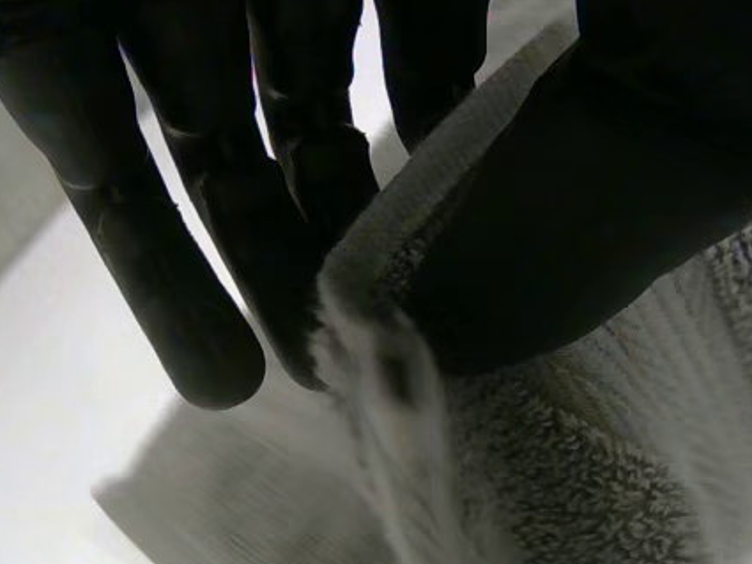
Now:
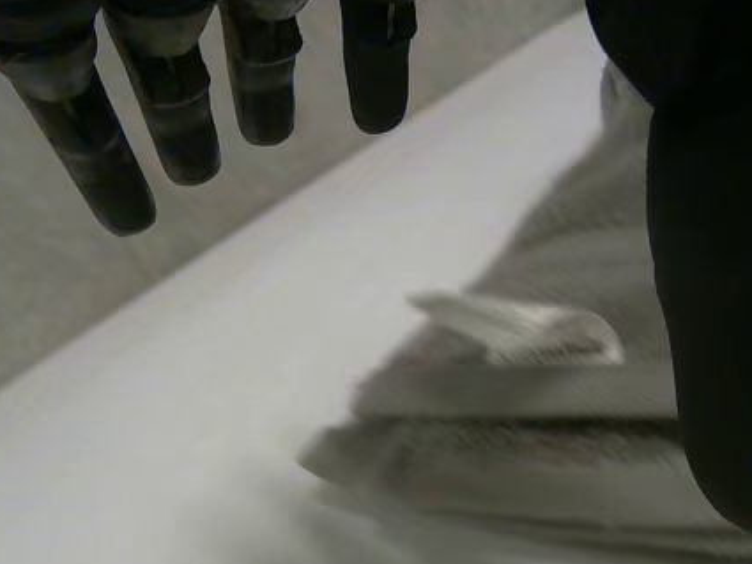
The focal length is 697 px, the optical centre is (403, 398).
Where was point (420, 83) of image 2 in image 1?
out of view
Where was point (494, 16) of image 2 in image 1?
out of view
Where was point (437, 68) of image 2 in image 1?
out of view
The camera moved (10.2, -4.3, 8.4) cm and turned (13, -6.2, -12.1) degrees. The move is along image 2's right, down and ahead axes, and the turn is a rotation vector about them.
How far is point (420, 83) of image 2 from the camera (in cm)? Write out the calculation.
Same point in image 1: out of view, so can't triangulate
Depth ~ 80.0 cm
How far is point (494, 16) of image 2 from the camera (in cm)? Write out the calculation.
Same point in image 1: out of view, so can't triangulate
Depth ~ 84.3 cm
